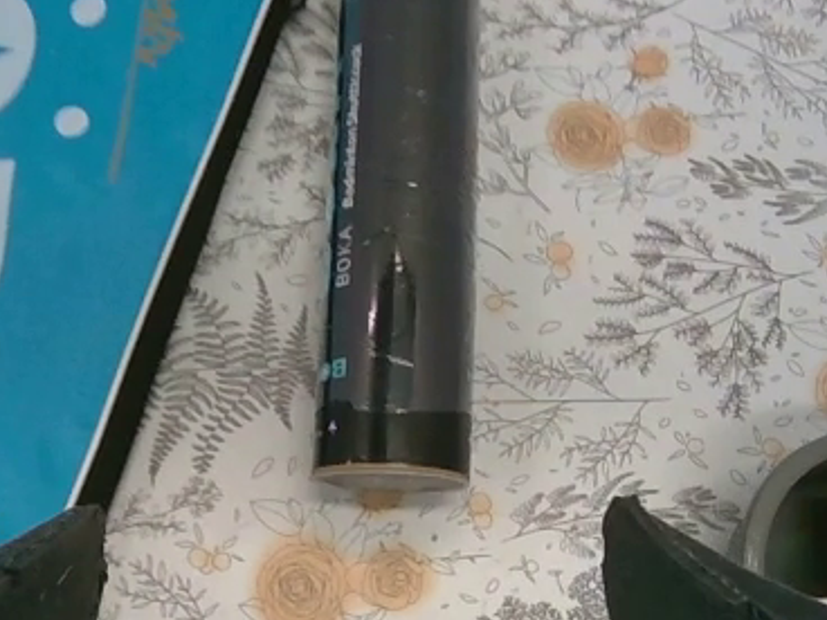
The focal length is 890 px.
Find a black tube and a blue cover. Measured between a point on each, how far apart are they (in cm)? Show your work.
Black tube: pixel (392, 416), depth ~ 34.6 cm
Blue cover: pixel (37, 28), depth ~ 43.3 cm
Gap in the image plane ~ 25.7 cm
Depth gap = 43.3 - 34.6 = 8.7 cm
Distance = sqrt(gap in the image plane**2 + depth gap**2) = sqrt(25.7**2 + 8.7**2) = 27.1 cm
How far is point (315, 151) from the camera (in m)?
0.441
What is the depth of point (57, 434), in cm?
38.6
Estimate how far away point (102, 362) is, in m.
0.392
